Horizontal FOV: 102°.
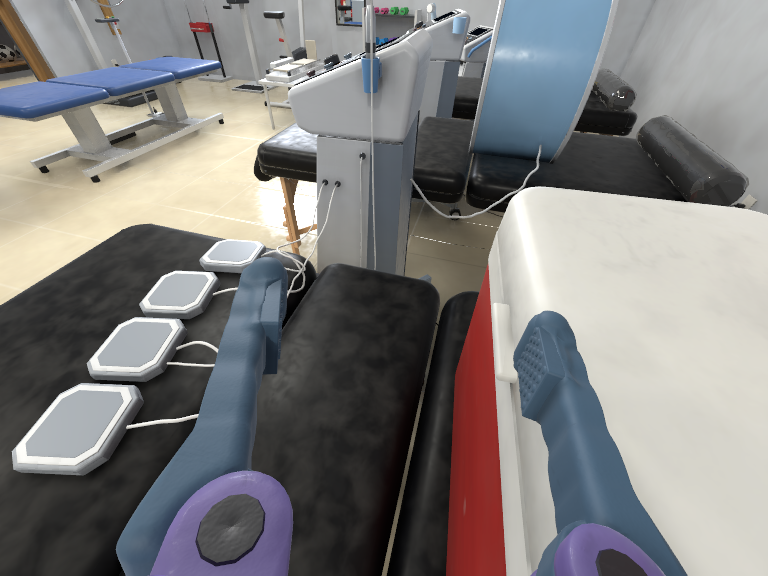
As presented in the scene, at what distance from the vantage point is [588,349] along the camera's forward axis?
17.4cm

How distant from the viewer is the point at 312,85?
2.217ft

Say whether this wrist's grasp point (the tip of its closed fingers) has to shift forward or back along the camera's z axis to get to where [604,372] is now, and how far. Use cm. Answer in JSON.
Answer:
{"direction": "forward", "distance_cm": 2.9}

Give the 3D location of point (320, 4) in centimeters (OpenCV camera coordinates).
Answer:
(-84.1, -375.4, 412.0)

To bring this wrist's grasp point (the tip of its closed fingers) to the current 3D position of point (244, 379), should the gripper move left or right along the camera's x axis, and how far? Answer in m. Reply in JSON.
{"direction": "left", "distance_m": 0.043}

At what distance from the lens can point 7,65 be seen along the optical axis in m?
4.628

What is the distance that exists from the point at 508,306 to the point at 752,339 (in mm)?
135

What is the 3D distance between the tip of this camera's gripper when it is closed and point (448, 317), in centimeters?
53.6

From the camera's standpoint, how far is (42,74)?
11.839ft

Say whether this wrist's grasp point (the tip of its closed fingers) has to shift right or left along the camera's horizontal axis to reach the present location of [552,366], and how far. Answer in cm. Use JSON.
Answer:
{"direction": "right", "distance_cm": 4.5}

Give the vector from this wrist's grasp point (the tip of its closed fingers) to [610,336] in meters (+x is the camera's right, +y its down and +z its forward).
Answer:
(0.122, 0.018, 0.046)

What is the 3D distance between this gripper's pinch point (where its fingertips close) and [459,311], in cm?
54.3

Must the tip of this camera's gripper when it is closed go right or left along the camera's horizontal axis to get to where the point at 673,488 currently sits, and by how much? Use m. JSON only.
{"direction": "right", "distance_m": 0.107}

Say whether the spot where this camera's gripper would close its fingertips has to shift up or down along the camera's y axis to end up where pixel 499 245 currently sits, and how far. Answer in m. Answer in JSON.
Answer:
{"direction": "up", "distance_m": 0.054}

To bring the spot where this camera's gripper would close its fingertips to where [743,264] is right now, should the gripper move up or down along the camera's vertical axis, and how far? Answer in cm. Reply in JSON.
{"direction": "up", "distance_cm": 2.8}

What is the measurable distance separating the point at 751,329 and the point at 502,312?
141 mm

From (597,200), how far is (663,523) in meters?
0.271

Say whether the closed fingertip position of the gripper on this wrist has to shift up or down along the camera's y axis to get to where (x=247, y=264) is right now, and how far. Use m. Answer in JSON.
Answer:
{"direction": "up", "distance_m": 0.064}

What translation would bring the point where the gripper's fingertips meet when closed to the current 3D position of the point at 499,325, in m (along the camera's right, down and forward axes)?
(0.078, 0.018, 0.102)

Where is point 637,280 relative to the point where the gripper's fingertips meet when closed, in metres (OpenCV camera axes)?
(0.167, -0.016, 0.082)
